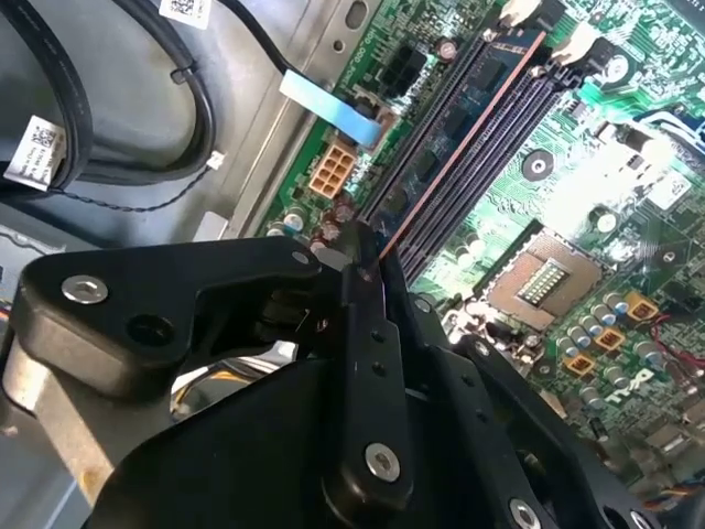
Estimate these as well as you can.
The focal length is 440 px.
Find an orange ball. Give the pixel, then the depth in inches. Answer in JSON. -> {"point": null, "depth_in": null}
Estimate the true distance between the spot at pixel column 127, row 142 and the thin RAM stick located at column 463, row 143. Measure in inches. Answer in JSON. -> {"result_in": 5.3}
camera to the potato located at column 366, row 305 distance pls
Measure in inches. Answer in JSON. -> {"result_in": null}
